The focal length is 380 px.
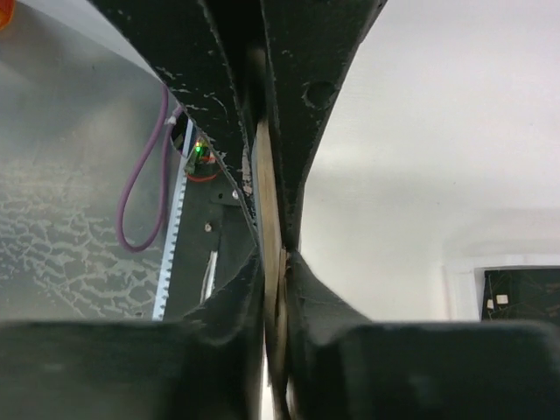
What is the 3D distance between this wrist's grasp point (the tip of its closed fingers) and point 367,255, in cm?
31.0

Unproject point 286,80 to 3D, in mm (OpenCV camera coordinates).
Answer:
(2, -29, 86)

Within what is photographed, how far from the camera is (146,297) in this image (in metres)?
0.45

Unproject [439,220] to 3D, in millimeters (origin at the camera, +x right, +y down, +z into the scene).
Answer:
(185, 13, 438)

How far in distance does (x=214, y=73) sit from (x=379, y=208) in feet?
1.27

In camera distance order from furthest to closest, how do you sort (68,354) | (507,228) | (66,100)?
(66,100)
(507,228)
(68,354)

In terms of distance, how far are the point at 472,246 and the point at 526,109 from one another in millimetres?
180

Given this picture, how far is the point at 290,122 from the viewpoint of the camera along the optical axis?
0.10 metres

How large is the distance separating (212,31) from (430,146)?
431 mm

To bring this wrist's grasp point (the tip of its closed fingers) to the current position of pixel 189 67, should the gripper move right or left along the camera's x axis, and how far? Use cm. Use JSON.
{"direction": "left", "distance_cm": 1.8}

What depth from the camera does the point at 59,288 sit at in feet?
1.53

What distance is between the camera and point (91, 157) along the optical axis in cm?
49.8

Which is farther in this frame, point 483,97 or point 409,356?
point 483,97

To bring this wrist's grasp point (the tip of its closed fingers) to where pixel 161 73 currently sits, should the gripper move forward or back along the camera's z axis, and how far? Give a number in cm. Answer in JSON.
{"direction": "back", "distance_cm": 6.4}

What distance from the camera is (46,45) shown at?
54.0 centimetres

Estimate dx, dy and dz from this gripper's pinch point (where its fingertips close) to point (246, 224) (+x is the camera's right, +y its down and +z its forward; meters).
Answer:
(-0.039, 0.000, 0.307)

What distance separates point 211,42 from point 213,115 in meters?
0.03

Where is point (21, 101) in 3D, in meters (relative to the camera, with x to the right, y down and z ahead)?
(-0.363, -0.152, 0.527)

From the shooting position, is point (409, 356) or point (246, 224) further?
point (246, 224)

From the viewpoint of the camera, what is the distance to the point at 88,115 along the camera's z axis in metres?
0.51

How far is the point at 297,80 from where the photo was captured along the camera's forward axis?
8.6 centimetres

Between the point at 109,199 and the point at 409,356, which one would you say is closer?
the point at 409,356

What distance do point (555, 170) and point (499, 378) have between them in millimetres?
506

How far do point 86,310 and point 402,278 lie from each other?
38.1cm

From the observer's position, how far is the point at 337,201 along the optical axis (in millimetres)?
455

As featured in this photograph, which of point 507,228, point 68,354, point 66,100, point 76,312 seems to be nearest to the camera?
point 68,354

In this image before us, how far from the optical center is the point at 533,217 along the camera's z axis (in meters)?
0.43
